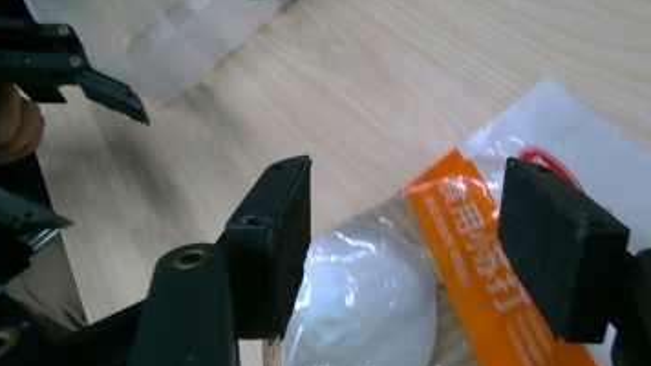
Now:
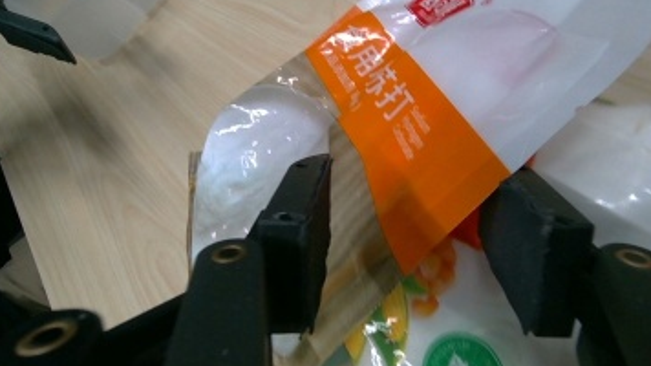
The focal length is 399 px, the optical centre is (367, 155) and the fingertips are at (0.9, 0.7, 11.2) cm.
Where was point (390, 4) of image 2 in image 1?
[490, 157]
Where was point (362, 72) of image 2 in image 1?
[463, 229]
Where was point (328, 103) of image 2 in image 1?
[426, 253]
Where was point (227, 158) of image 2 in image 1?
[323, 289]
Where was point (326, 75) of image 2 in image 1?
[426, 224]
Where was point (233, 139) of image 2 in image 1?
[330, 270]
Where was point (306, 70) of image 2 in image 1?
[407, 214]
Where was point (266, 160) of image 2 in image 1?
[362, 299]
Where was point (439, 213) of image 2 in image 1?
out of view
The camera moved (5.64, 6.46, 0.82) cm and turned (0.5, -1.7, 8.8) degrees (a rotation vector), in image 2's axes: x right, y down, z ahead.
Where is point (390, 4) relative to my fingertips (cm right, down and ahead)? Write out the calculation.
In image 1: (490, 157)
Lens distortion: small
Corrected for the turn = (490, 157) rotated by (-0.5, 1.7, -8.8) degrees = (502, 141)
Shift in y = 141 - 4 = 137 px
Pixels from centre = 141 - 155 = -14 px
Depth = (focal length · move down - pixels from centre · move ahead) / shift = (399 · 6.46 - (-14) · 0.82) / 137 = (2577.54 - (-11.48)) / 137 = 2589.02 / 137 = 18.9 cm
Right of the camera = (x - centre x) · depth / focal length = (390 - 367) · 18.9 / 399 = 1.1 cm
Down from the camera = (y - centre y) · depth / focal length = (4 - 155) · 18.9 / 399 = -7.2 cm
Offset = (right, down, depth) - fingertips = (1.1, -7.2, 18.9) - (0.9, 0.7, 11.2) = (0.2, -7.9, 7.7) cm
Would the fingertips close on that exact spot? no
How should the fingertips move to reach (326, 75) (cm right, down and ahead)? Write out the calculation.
In image 1: (426, 224)
Lens distortion: small
Corrected for the turn = (426, 224) rotated by (-0.5, 1.7, -8.8) degrees = (448, 217)
Shift in y = 217 - 75 = 142 px
Pixels from centre = 217 - 155 = 62 px
Depth = (focal length · move down - pixels from centre · move ahead) / shift = (399 · 6.46 - 62 · 0.82) / 142 = (2577.54 - 50.84) / 142 = 2526.7 / 142 = 17.8 cm
Right of the camera = (x - centre x) · depth / focal length = (326 - 367) · 17.8 / 399 = -1.8 cm
Down from the camera = (y - centre y) · depth / focal length = (75 - 155) · 17.8 / 399 = -3.6 cm
Offset = (right, down, depth) - fingertips = (-1.8, -3.6, 17.8) - (0.9, 0.7, 11.2) = (-2.7, -4.3, 6.6) cm
Would the fingertips close on that exact spot? no
